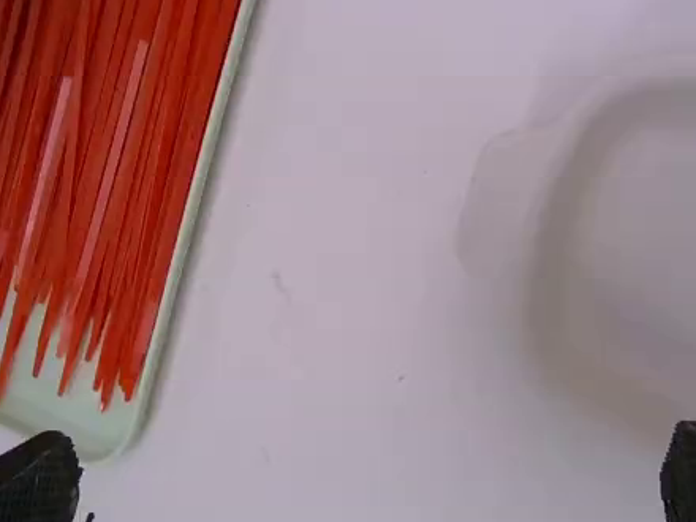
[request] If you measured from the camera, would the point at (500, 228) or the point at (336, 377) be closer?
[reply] the point at (500, 228)
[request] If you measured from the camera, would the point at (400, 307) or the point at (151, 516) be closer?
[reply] the point at (400, 307)
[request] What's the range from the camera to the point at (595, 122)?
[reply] 0.257 metres
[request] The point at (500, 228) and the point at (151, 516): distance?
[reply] 0.237 metres
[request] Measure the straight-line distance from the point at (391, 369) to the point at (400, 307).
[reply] 0.029 metres
